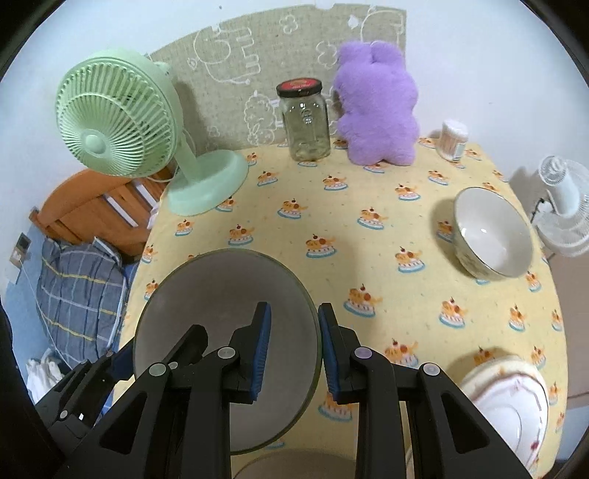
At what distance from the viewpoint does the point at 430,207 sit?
0.947ft

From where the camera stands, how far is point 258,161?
1.324 feet

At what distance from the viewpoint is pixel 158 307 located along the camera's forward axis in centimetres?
13.7

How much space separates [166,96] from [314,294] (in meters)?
0.28

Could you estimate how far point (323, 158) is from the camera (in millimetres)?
380

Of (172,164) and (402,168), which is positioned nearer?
(402,168)

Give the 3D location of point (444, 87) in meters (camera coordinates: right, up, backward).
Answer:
(0.299, 0.325, -0.282)

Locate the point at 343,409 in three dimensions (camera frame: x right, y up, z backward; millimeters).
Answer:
(51, -158, -185)

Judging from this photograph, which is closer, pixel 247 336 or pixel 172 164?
pixel 247 336

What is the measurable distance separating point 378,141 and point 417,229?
0.15m

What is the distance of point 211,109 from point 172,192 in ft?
0.61

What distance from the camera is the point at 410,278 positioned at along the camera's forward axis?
0.24 meters

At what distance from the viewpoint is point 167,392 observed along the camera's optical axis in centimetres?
5.8

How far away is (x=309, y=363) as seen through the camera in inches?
4.03

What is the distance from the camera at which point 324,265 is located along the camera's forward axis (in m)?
0.27

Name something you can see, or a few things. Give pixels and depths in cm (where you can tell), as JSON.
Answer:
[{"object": "purple plush toy", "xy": [375, 107], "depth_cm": 27.1}, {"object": "smaller patterned bowl", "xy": [489, 232]}, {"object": "cotton swab tub", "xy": [454, 140], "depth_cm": 29.6}, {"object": "yellow tablecloth", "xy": [368, 258], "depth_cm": 26.8}, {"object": "black lid", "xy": [299, 88], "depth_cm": 26.9}, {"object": "white fan", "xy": [563, 206]}]

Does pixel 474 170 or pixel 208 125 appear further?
pixel 208 125

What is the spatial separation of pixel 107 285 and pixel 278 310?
828 mm
